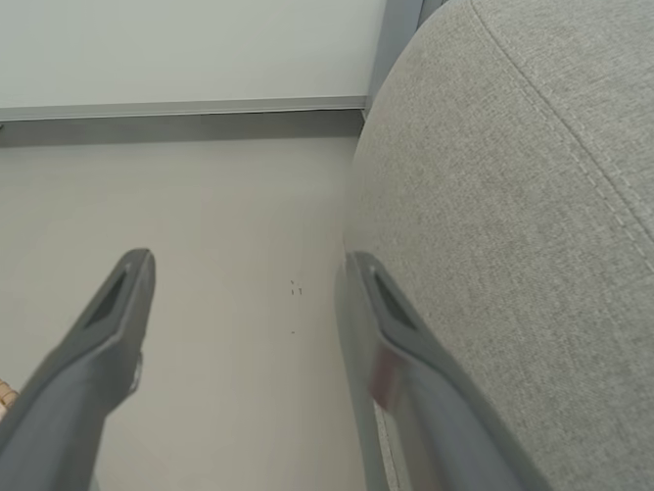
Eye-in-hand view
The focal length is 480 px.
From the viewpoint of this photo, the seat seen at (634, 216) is 0.184 metres away.
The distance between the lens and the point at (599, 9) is 0.248 metres.
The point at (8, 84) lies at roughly 0.535 metres from the camera.
